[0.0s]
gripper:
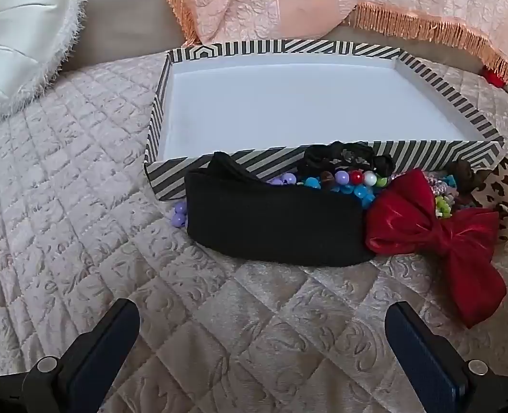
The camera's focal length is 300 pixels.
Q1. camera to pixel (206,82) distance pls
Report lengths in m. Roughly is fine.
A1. 0.33

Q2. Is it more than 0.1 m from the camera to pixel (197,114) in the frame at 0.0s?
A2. yes

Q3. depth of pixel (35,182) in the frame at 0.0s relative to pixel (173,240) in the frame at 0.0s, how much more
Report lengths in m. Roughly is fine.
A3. 0.05

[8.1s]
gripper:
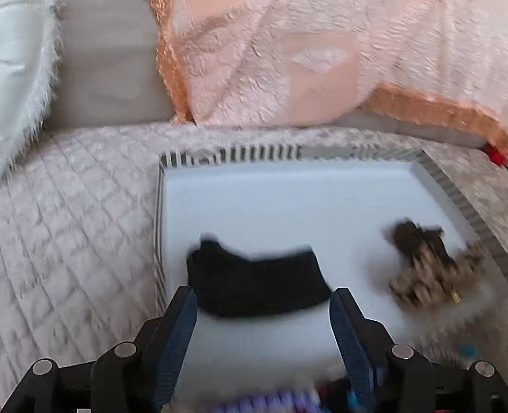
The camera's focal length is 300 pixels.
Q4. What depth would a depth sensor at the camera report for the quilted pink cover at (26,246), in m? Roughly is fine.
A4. 0.23

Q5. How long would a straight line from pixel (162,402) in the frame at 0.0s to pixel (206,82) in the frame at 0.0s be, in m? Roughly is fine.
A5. 0.32

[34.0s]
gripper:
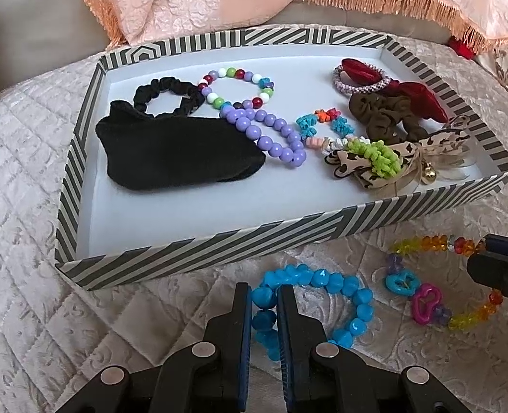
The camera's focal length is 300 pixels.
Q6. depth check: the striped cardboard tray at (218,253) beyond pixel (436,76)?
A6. no

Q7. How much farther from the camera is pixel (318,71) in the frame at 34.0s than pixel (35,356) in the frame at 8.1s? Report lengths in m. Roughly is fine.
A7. 0.12

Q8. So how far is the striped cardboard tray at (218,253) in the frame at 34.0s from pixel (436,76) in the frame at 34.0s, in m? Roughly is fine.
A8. 0.28

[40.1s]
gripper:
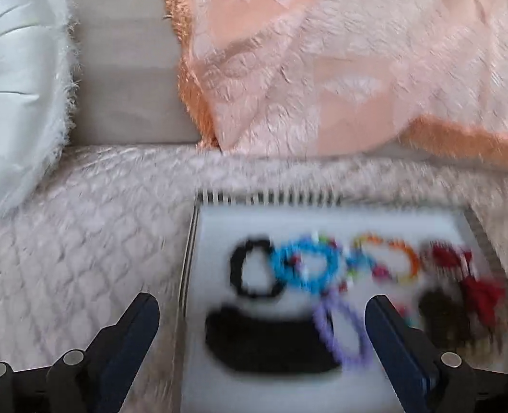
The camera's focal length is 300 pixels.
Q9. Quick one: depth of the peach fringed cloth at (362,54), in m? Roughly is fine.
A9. 0.31

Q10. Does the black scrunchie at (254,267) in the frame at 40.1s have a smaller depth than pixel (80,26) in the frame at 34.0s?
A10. yes

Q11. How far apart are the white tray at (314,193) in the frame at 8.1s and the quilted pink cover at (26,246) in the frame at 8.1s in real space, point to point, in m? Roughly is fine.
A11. 0.31

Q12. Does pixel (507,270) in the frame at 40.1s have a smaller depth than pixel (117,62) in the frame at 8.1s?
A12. yes

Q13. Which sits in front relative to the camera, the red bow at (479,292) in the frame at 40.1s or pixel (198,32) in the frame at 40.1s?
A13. red bow at (479,292) in the frame at 40.1s

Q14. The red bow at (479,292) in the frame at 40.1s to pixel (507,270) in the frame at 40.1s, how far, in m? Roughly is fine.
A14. 0.12

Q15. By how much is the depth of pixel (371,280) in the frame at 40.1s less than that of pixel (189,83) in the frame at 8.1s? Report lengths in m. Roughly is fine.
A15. 0.12

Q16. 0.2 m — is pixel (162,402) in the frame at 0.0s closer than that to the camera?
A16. yes

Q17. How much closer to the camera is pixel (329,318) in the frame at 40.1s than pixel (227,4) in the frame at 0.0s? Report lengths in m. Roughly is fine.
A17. 0.16

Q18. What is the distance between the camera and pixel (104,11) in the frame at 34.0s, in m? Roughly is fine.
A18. 0.30

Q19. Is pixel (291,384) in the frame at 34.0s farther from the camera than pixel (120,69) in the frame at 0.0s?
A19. no

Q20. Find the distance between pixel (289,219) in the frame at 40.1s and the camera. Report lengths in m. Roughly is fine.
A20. 0.31

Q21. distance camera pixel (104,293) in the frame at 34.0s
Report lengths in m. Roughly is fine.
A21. 0.15

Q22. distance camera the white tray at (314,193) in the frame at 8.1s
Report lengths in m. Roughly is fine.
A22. 0.31

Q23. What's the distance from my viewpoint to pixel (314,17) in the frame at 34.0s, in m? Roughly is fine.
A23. 0.38

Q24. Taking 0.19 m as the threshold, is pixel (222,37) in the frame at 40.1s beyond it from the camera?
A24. yes

